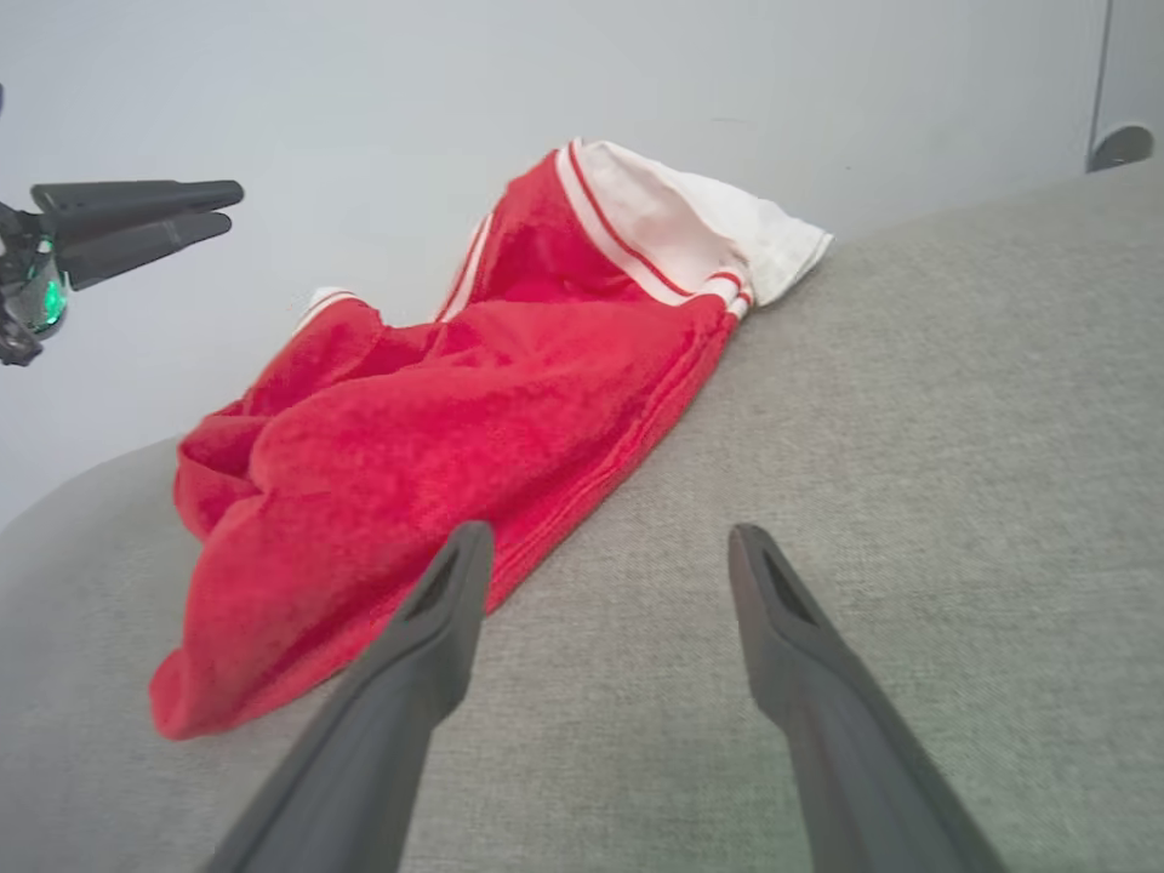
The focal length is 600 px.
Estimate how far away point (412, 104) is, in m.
0.454
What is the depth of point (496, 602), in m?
0.205
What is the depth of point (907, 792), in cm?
6.1
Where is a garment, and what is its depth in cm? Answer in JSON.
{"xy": [456, 414], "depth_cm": 21.2}
